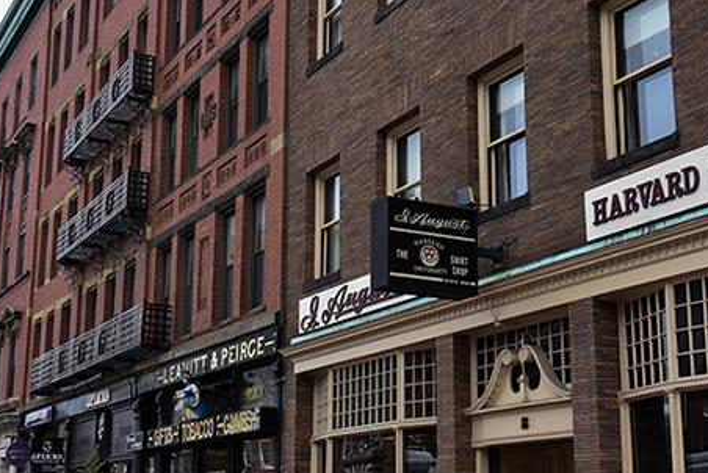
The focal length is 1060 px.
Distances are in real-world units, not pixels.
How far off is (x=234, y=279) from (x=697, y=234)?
490 inches

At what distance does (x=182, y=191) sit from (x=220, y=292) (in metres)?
3.36

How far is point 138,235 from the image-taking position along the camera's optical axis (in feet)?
87.8

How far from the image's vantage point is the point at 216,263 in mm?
22318

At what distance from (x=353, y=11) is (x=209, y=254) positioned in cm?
697

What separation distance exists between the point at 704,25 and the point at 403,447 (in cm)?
739

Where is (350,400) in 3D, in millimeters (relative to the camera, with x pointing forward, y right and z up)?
(16851, -63, -2616)

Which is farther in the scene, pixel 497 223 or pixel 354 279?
pixel 354 279

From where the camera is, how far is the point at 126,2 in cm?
3063

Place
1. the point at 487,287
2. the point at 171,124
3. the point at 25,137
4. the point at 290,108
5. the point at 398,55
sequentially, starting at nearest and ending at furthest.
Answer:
the point at 487,287
the point at 398,55
the point at 290,108
the point at 171,124
the point at 25,137

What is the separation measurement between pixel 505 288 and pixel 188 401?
10.7 m

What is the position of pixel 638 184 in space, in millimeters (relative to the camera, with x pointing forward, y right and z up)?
(11292, 3033, 559)

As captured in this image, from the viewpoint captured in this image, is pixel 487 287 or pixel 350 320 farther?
pixel 350 320

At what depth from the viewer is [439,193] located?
15.0m

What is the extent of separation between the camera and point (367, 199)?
55.2ft

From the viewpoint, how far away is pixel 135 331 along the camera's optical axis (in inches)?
958

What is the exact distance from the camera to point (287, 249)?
1921cm

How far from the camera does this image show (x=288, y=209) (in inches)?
762

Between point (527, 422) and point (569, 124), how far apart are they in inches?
143

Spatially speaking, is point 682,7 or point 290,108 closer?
point 682,7

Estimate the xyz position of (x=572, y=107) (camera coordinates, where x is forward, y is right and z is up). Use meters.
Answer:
(12.55, 2.59, 1.53)

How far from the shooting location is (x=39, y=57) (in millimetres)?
39685

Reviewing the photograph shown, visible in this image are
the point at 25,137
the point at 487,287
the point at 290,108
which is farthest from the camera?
the point at 25,137
